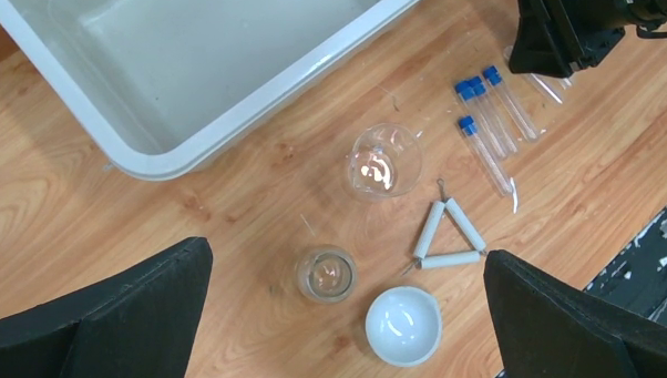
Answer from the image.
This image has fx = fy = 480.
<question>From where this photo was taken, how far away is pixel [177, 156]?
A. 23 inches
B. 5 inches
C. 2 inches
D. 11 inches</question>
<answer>D</answer>
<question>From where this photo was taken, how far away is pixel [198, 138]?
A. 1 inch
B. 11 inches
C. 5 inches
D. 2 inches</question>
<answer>B</answer>
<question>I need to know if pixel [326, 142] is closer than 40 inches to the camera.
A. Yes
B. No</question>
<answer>A</answer>
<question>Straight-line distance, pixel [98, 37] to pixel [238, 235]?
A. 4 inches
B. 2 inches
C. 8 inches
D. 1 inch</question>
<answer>C</answer>
